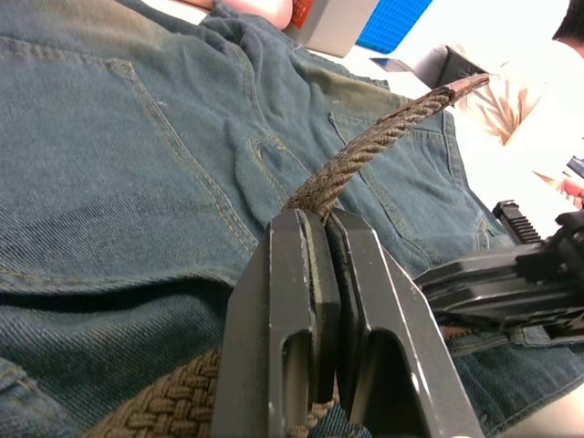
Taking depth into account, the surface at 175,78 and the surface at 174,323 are 0.21 m apart.
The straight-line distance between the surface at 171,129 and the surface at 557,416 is 0.30 m.
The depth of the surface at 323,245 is 0.07 m.
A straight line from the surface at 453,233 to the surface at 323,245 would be 0.28 m long.
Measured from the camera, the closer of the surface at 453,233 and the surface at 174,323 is the surface at 174,323.
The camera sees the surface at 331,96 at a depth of 0.40 m.
